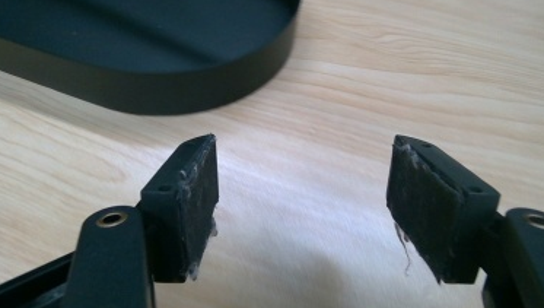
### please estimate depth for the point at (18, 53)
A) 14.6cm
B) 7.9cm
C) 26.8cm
A)

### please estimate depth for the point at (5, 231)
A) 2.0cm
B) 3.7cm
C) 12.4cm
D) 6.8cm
C)

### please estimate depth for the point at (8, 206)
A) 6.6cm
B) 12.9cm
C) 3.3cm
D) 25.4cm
B)

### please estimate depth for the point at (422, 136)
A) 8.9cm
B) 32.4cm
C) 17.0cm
C)

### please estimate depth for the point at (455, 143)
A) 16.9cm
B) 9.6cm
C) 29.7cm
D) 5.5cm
A)

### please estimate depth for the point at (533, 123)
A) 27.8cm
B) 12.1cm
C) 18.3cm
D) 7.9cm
C)

